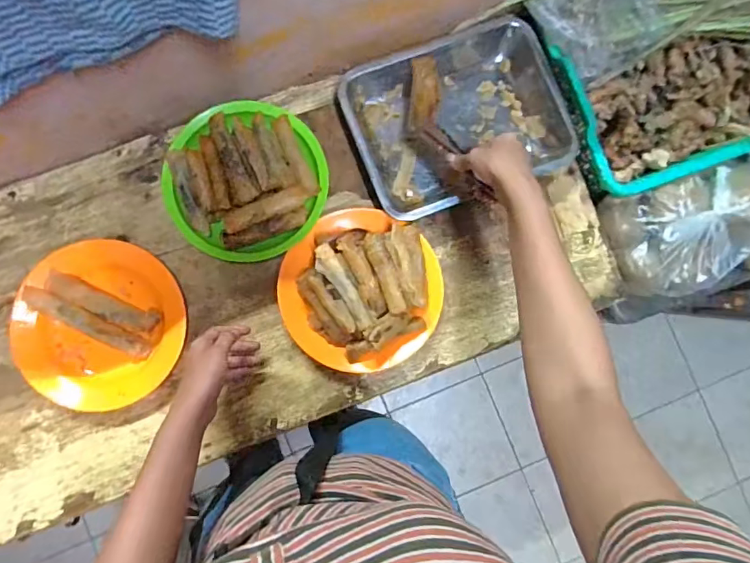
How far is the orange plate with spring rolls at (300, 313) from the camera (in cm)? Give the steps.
Edges: (275, 291), (444, 291)
Physical size ≈ 21.8 cm
Size in the image = 444 − 275 = 169 px
Focal length ≈ 480 px
Distance from the camera = focal length × physical size ÷ size in the image = 480 × 21.8 ÷ 169 = 61.9 cm
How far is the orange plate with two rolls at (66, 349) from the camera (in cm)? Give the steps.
Edges: (8, 326), (188, 326)
Physical size ≈ 22.7 cm
Size in the image = 188 − 8 = 180 px
Distance from the camera = focal length × physical size ÷ size in the image = 480 × 22.7 ÷ 180 = 60.5 cm
